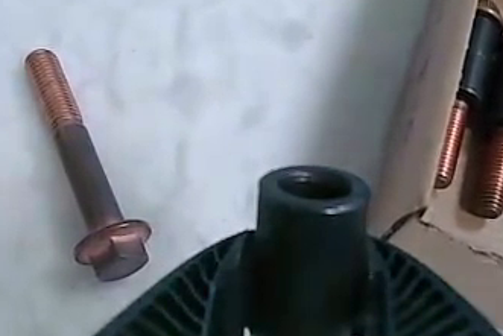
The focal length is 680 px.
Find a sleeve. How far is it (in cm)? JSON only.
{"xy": [312, 312], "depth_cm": 11.9}
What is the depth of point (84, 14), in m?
0.23
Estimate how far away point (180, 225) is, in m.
0.21
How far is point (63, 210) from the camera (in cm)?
20.0
